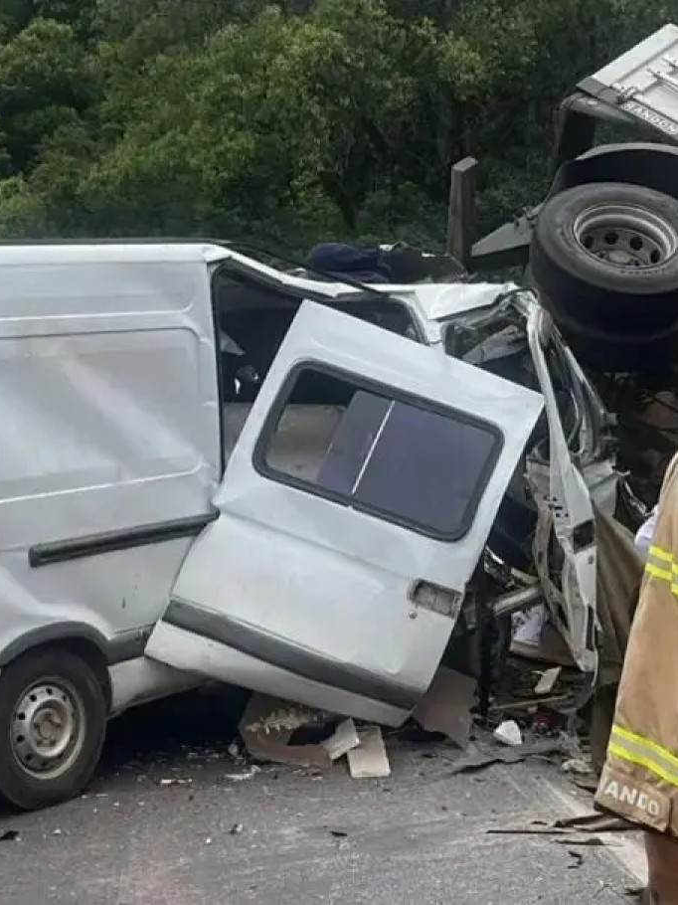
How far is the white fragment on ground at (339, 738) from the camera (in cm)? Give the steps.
Edges: (323, 749), (356, 728)
Actual span: about 16.0 cm
Span in pixels = sqrt((356 - 323)^2 + (749 - 728)^2) = 39 px
Focal length: about 1550 px
Distance from the camera = focal length * actual span / span in pixels = 1550 * 16.0 / 39 = 635.9 cm
